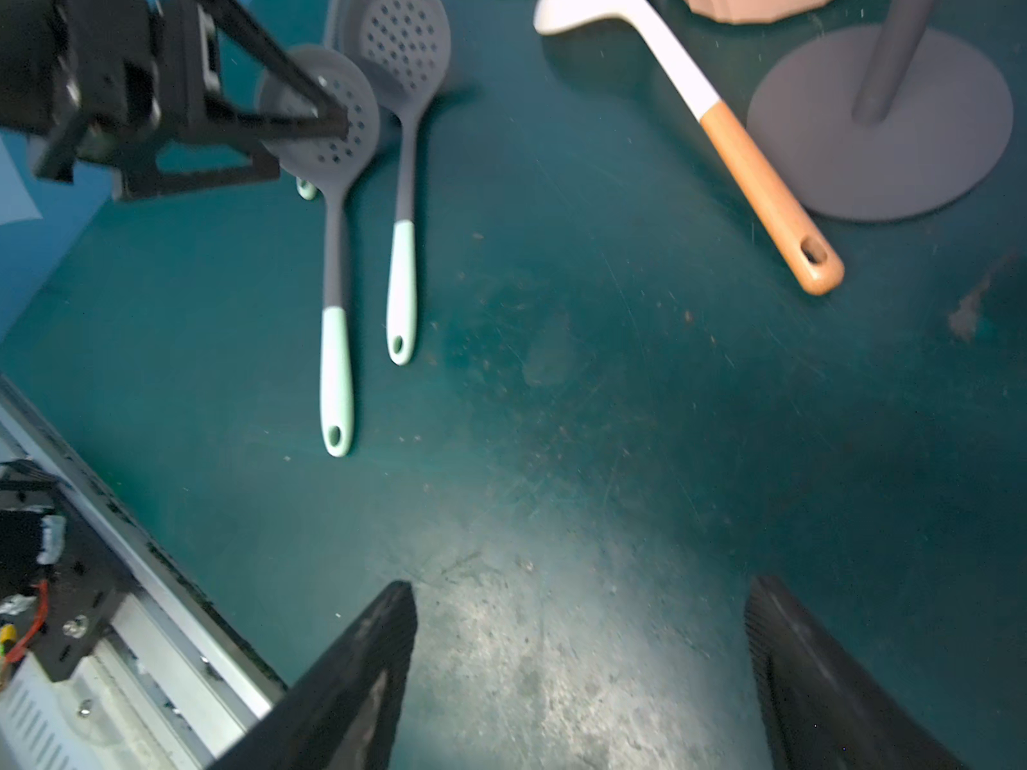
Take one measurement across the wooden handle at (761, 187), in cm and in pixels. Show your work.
Actual size ≈ 12.5 cm
Edge pixels: (709, 110), (831, 289)
Size in pixels = √((831 - 709)² + (289 - 110)²) = 217 px
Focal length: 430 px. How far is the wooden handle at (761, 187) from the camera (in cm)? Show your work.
Distance = focal length · actual size / size in pixels = 430 · 12.5 / 217 = 24.8 cm
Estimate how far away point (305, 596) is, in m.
0.275
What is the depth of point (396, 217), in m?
0.340
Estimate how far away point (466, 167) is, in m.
0.353
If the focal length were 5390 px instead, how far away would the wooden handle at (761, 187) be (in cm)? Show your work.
Distance = focal length · actual size / size in pixels = 5390 · 12.5 / 217 = 310.5 cm
